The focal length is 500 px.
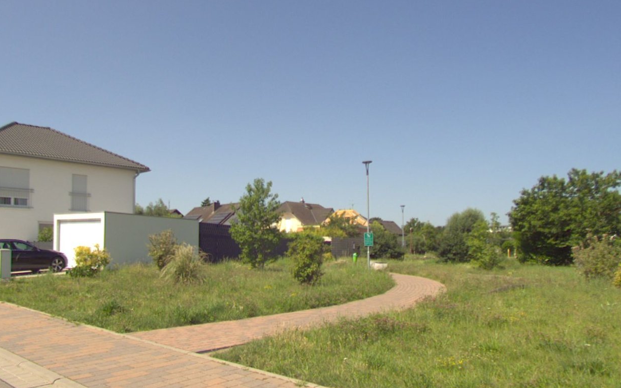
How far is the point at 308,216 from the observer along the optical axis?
7237 cm

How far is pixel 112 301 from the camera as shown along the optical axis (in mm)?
10260

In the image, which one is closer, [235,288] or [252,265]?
[235,288]

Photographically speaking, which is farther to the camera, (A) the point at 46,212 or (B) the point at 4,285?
(A) the point at 46,212

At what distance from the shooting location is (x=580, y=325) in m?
8.46

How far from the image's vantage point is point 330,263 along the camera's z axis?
16341 millimetres

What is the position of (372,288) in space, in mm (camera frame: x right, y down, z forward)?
(1736, 2683, 14847)

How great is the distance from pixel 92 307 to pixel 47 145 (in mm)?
21310

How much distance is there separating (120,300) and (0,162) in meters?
18.6

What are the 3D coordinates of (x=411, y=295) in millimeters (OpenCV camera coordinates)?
(2817, 2808, 14668)

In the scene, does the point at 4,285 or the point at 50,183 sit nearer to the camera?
the point at 4,285

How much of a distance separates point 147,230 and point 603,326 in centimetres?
1962

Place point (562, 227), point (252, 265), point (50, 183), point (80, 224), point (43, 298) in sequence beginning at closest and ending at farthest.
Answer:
point (43, 298) < point (80, 224) < point (252, 265) < point (50, 183) < point (562, 227)

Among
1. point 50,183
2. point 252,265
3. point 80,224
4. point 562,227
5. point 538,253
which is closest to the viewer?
point 80,224

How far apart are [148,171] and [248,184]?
8.93 meters

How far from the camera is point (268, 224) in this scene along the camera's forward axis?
2313 centimetres

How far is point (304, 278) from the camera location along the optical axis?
16.1 metres

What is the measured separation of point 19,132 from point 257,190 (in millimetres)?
15706

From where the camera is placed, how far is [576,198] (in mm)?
35076

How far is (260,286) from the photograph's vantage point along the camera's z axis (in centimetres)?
1503

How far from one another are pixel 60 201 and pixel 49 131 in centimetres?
711

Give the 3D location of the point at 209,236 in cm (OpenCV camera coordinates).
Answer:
(-580, 234, 2831)

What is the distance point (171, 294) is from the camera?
11606mm
